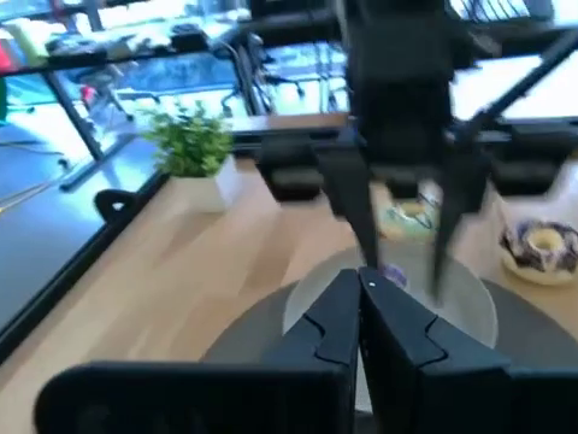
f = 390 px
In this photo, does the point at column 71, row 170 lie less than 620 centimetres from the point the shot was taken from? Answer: yes
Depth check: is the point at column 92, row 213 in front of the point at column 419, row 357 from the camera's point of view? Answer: no
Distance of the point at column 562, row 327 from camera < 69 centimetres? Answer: yes
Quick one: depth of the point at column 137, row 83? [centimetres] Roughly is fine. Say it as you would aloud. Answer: four hundred twenty-one centimetres
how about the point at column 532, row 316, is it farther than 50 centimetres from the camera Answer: no
